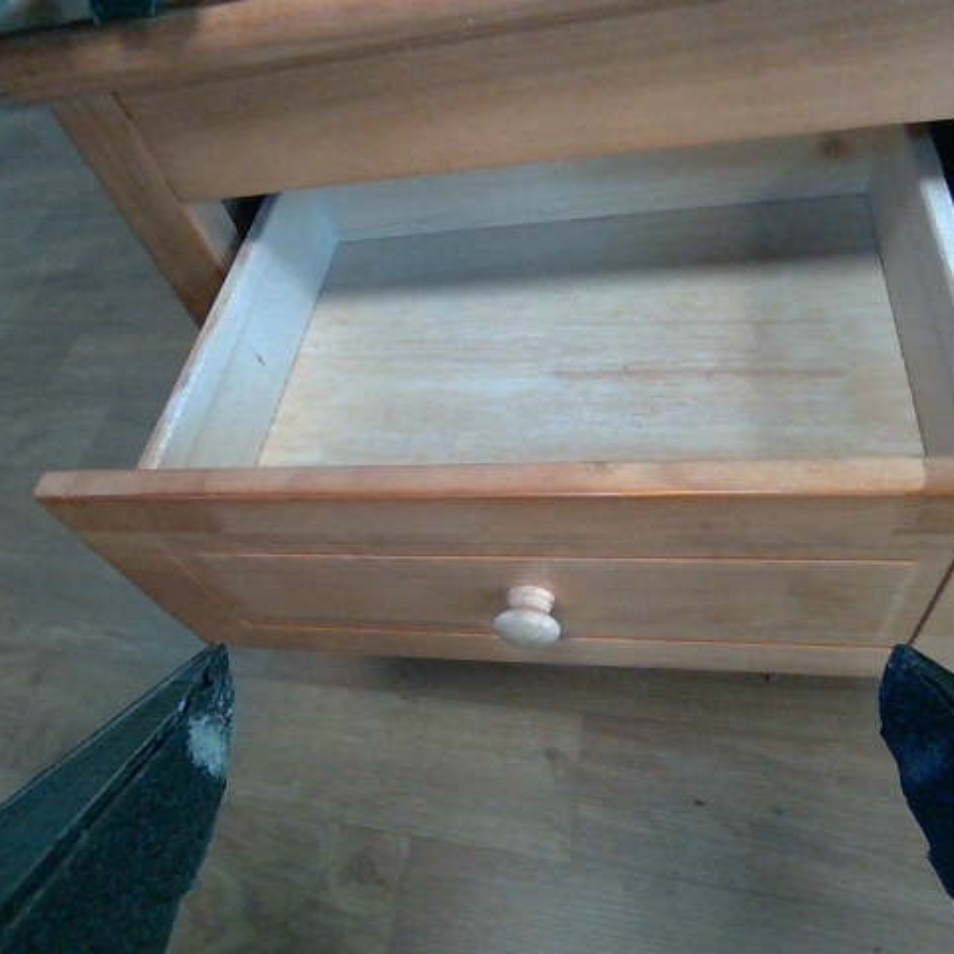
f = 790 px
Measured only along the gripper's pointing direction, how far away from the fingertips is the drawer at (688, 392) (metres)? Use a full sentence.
Along the tool axis, the drawer at (688, 392) sits beyond the tool tip by 0.297 m.

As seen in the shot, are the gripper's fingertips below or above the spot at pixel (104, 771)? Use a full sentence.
The gripper's fingertips appear above the spot at pixel (104, 771) in the shot.

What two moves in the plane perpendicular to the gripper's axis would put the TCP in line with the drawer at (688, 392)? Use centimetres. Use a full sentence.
The gripper should go 9.9 cm to the right and 9.0 cm down.

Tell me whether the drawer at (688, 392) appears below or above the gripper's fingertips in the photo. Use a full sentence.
The drawer at (688, 392) appears above the gripper's fingertips in the photo.

